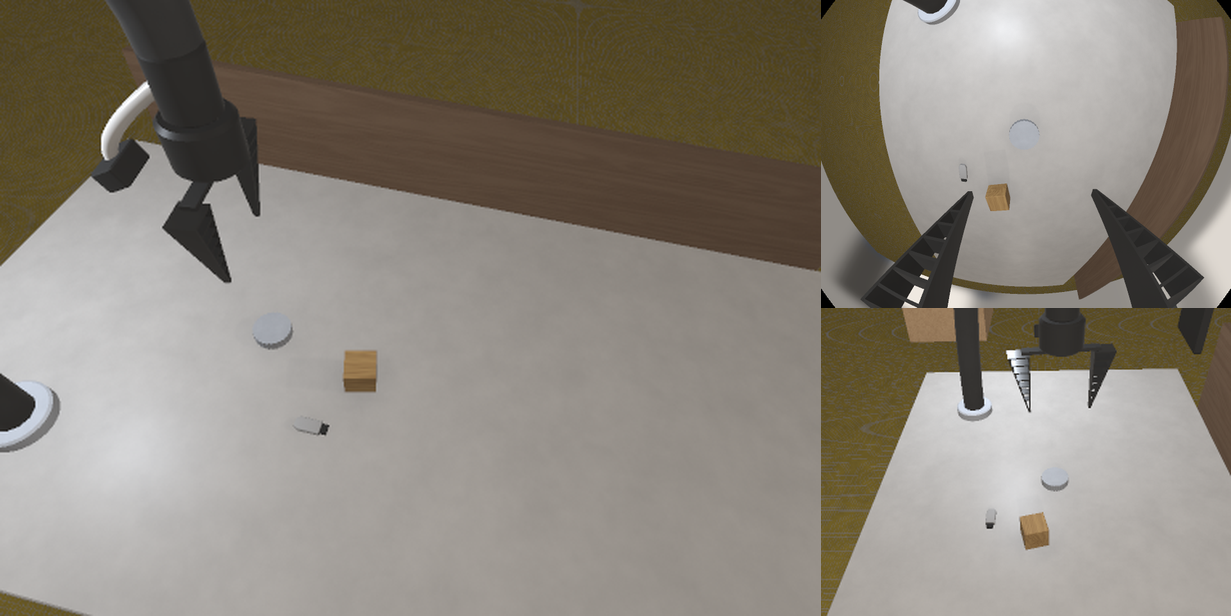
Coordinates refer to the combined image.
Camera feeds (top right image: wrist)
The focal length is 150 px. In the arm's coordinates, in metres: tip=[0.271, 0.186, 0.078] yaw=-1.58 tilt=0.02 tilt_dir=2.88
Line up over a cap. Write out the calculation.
Cap: pixel (1024, 134)
Going straight down, the gripper lands at: (1027, 133)
Error right in the image ≈ -0.006 m
Error up in the image ≈ -0.001 m
Image right, in the arm's axes = (cos(yaw), sin(yaw)) = (cos(-1.58), sin(-1.58)) = (-0.009, -1.000)
Image up, in the arm's axes = (-sin(yaw), cos(yaw)) = (1.000, -0.009)
Move = error right × image right + error up × image up = -0.006 × (-0.009, -1.000) + (-0.001) × (1.000, -0.009) = (-0.001, 0.006) m
Target = tip + move = (0.271, 0.186) + (-0.001, 0.006) = (0.270, 0.192) m
Distance to move = √((-0.001)² + 0.006²) = 0.006 m
Lined up before moving (within 0.02 m)? 0.006 < 0.02, so yes
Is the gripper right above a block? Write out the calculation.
Block: pixel (998, 197)
Going straight down, the gripper lands at: (1027, 133)
Error right in the image ≈ -0.061 m
Error up in the image ≈ -0.127 m
Image right, in the arm's axes = (cos(yaw), sin(yaw)) = (cos(-1.58), sin(-1.58)) = (-0.009, -1.000)
Image up, in the arm's axes = (-sin(yaw), cos(yaw)) = (1.000, -0.009)
Move = error right × image right + error up × image up = -0.061 × (-0.009, -1.000) + (-0.127) × (1.000, -0.009) = (-0.126, 0.062) m
Target = tip + move = (0.271, 0.186) + (-0.126, 0.062) = (0.145, 0.248) m
Distance to move = √((-0.126)² + 0.062²) = 0.140 m
Lined up (within 0.02 m)? 0.140 ≥ 0.02, so no
